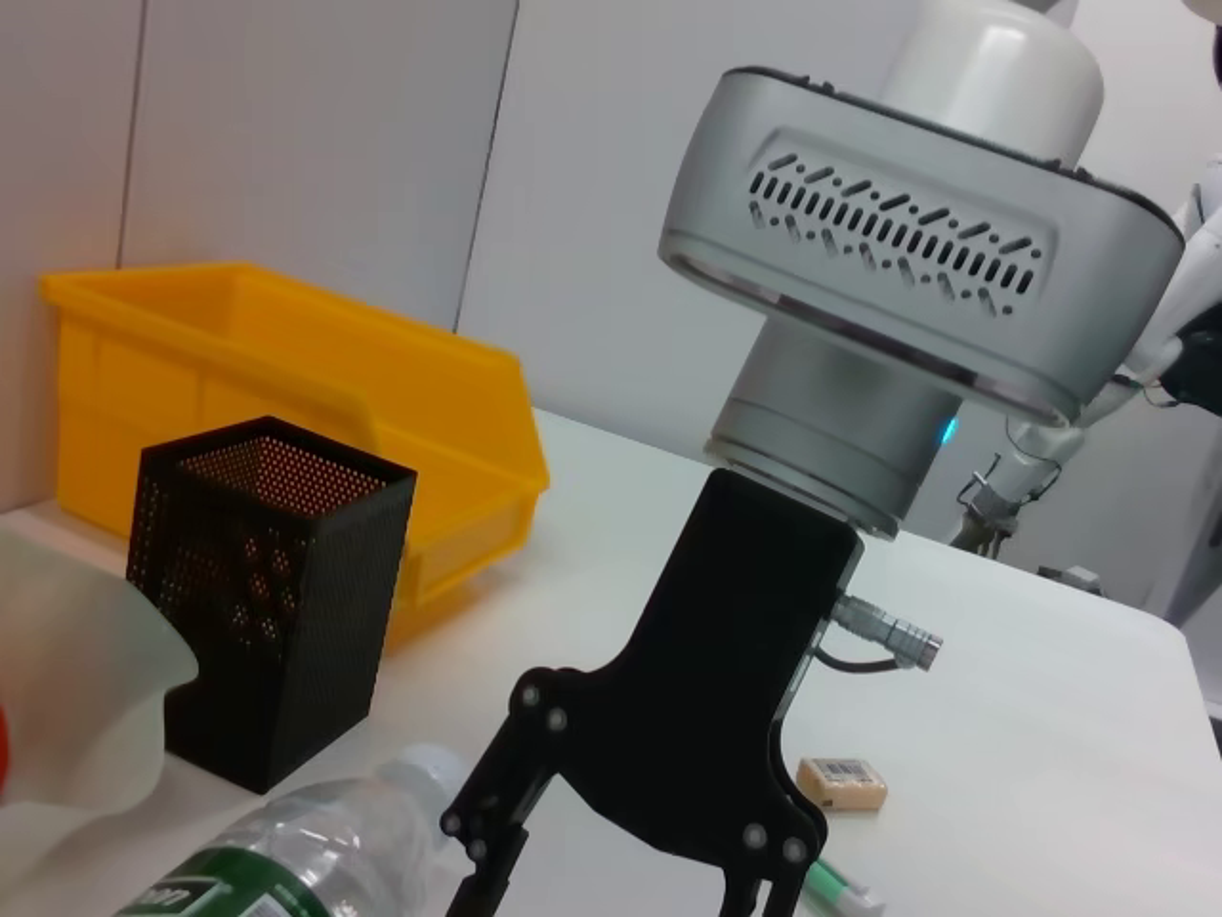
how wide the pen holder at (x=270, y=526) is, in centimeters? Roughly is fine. Approximately 9 cm.
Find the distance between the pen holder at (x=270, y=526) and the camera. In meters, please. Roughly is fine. Approximately 0.39 m.
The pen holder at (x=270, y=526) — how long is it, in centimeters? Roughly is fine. Approximately 13 cm.
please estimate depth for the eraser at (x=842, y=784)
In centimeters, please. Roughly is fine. Approximately 49 cm.
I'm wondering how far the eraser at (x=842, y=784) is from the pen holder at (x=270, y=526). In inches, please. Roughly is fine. Approximately 10 in.
